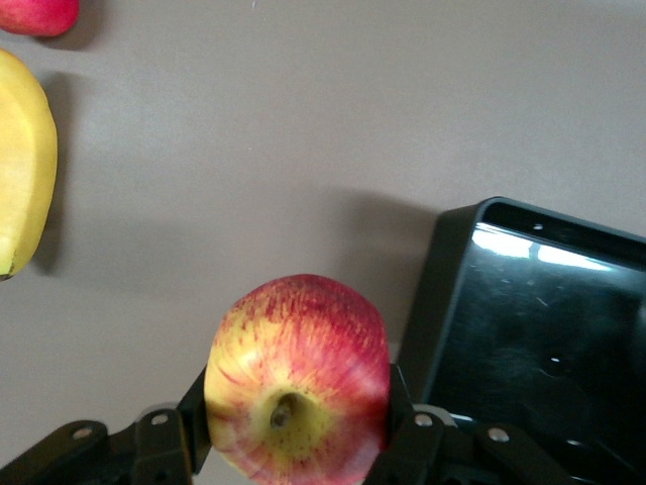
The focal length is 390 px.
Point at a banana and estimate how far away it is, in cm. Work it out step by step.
Location: (27, 128)
Endpoints: (28, 69), (28, 261)
Apparent size = 261 − 69 = 192 px
True size ≈ 15.9 cm
Distance = focal length × true size ÷ apparent size = 390 × 15.9 ÷ 192 = 32.3 cm
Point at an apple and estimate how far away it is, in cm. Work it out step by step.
Location: (297, 378)
Endpoints: (205, 379), (389, 379)
Apparent size = 389 − 205 = 184 px
True size ≈ 6.0 cm
Distance = focal length × true size ÷ apparent size = 390 × 6.0 ÷ 184 = 12.7 cm
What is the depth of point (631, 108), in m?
0.384
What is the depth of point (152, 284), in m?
0.382
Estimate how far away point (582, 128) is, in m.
0.384
